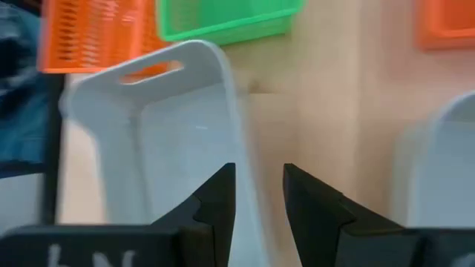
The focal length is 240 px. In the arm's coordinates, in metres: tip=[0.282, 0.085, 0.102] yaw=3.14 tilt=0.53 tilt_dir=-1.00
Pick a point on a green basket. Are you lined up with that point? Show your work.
Green basket: at (240, 23)
Going straight down, the gripper lands at: (286, 165)
Error right in the picture ≈ -0.025 m
Error up in the picture ≈ 0.104 m
Picture right, in the arm's axes = (cos(yaw), sin(yaw)) = (cos(3.14), sin(3.14)) = (-1.000, 0.002)
Picture up, in the arm's axes = (-sin(yaw), cos(yaw)) = (-0.002, -1.000)
Move = error right × picture right + error up × picture up = -0.025 × (-1.000, 0.002) + 0.104 × (-0.002, -1.000) = (0.025, -0.104) m
Goal = tip + move = (0.282, 0.085) + (0.025, -0.104) = (0.307, -0.019) m
Distance to move = √(0.025² + (-0.104)²) = 0.107 m
Lined up (within 0.02 m)? 0.107 ≥ 0.02, so no
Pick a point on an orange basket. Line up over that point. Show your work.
Orange basket: at (99, 32)
Going straight down, the gripper lands at: (286, 165)
Error right in the picture ≈ -0.199 m
Error up in the picture ≈ 0.144 m
Picture right, in the arm's axes = (cos(yaw), sin(yaw)) = (cos(3.14), sin(3.14)) = (-1.000, 0.002)
Picture up, in the arm's axes = (-sin(yaw), cos(yaw)) = (-0.002, -1.000)
Move = error right × picture right + error up × picture up = -0.199 × (-1.000, 0.002) + 0.144 × (-0.002, -1.000) = (0.199, -0.144) m
Goal = tip + move = (0.282, 0.085) + (0.199, -0.144) = (0.481, -0.059) m
Distance to move = √(0.199² + (-0.144)²) = 0.246 m
Lined up before the move (within 0.02 m)? 0.246 ≥ 0.02, so no
